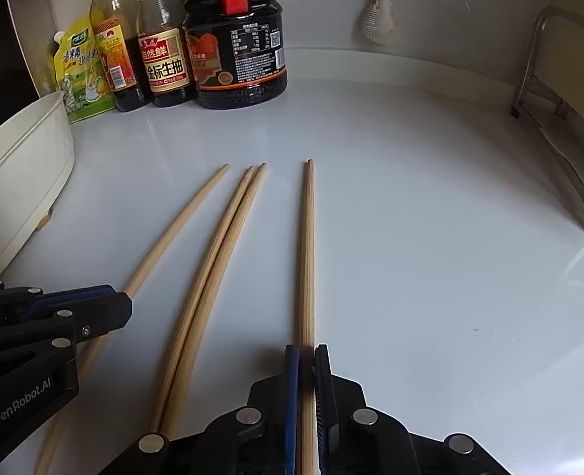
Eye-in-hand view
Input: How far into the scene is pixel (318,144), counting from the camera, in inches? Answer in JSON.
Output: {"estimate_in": 9.3}
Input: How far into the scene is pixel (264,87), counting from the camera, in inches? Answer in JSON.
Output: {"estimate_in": 11.4}
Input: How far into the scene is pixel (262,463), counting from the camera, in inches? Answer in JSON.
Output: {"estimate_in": 2.2}
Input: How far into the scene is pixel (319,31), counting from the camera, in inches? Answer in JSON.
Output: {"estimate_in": 12.3}
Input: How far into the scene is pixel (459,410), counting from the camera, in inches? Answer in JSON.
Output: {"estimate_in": 4.0}
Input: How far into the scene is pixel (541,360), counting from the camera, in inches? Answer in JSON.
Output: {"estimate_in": 4.3}
